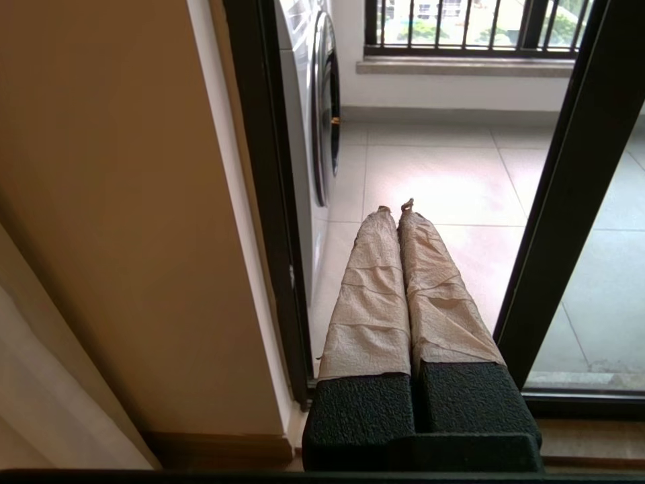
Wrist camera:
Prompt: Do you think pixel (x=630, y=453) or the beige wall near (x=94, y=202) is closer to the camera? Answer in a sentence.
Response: Comparing how far pixel (x=630, y=453) and the beige wall near (x=94, y=202) are from the camera, the nearer is the beige wall near (x=94, y=202).

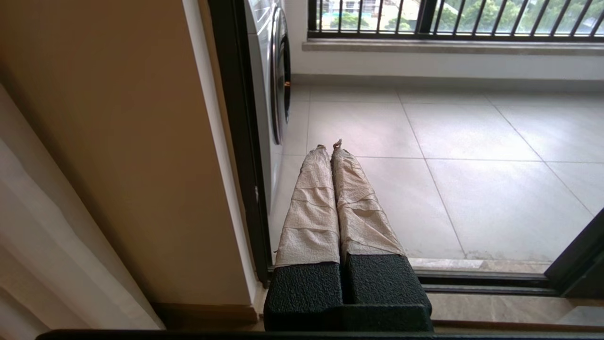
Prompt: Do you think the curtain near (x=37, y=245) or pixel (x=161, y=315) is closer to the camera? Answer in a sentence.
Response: Comparing how far the curtain near (x=37, y=245) and pixel (x=161, y=315) are from the camera, the nearer is the curtain near (x=37, y=245).

